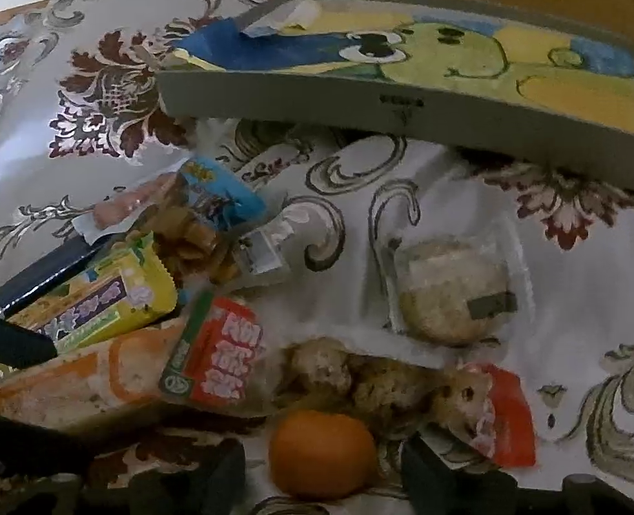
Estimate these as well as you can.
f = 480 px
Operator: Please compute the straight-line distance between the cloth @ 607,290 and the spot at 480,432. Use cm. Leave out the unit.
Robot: 10.6
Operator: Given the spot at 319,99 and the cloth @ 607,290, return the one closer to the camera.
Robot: cloth @ 607,290
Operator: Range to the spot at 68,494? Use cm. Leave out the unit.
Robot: 7.3
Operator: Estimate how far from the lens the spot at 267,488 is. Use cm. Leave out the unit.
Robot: 15.0
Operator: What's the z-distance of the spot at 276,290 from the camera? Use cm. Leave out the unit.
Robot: 24.0
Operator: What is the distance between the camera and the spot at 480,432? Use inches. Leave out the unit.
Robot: 6.4
